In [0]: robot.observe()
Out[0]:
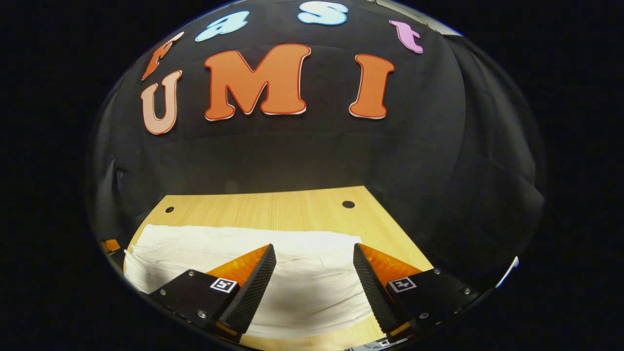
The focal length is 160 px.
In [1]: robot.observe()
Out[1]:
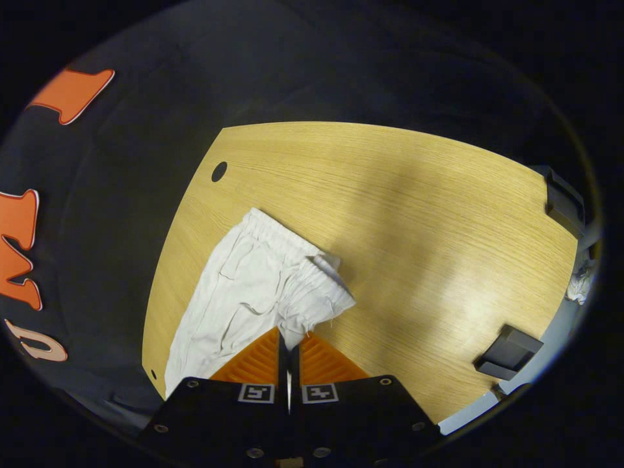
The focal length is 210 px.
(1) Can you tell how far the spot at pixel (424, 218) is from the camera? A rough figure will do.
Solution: About 0.18 metres
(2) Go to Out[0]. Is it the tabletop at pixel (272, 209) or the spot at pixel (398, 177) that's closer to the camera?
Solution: The tabletop at pixel (272, 209)
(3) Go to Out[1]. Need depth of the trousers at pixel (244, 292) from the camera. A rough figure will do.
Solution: About 0.27 metres
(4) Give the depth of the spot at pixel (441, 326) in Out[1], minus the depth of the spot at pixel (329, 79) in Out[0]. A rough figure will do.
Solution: -0.27 metres
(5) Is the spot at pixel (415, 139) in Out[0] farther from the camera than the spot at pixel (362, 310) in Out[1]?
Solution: Yes
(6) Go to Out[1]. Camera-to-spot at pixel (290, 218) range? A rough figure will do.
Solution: About 0.27 metres
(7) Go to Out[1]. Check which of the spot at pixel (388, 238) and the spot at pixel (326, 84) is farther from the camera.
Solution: The spot at pixel (326, 84)
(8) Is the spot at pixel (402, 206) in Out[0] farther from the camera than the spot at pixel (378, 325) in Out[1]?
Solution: Yes
